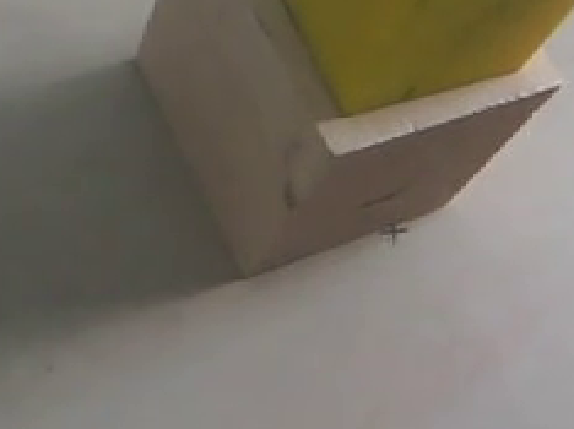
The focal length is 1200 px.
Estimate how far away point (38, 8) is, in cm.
37.1
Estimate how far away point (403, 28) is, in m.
0.28
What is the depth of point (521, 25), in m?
0.30
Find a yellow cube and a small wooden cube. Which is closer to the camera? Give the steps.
Yellow cube: pixel (403, 13), depth ≈ 27.2 cm
Small wooden cube: pixel (300, 180), depth ≈ 31.4 cm
Compare the depths: 27.2 < 31.4
Closer to the camera: yellow cube
